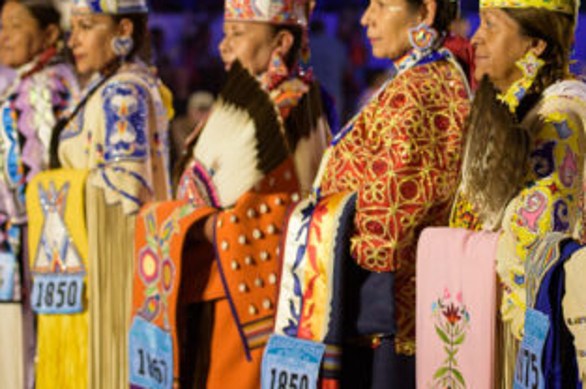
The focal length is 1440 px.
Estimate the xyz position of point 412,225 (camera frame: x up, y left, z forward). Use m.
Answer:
(-0.07, -0.28, 3.38)

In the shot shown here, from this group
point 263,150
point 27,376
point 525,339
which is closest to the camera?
point 525,339

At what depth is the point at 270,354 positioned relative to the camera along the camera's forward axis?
363 centimetres

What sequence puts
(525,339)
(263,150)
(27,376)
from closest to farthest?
(525,339) → (263,150) → (27,376)

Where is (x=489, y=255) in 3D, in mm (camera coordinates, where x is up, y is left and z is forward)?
(-131, -425, 3119)

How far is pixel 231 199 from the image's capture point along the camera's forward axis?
154 inches

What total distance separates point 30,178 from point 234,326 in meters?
1.03

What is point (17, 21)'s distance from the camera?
4852 mm

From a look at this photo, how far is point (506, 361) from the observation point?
10.3ft

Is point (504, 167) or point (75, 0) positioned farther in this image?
point (75, 0)

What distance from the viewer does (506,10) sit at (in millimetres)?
3303

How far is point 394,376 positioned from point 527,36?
0.87 metres

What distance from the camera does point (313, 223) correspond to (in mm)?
3527

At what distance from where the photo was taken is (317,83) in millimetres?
4125

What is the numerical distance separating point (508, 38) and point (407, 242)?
0.53 meters

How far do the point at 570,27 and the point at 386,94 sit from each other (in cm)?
46

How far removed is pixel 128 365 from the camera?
14.1ft

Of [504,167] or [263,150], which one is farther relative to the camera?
[263,150]

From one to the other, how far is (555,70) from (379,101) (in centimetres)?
43

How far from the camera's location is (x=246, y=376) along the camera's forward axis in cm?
389

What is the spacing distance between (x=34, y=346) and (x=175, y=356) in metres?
1.06

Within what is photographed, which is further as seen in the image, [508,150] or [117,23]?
[117,23]

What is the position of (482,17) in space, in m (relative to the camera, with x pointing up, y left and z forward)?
(0.42, -0.45, 3.39)
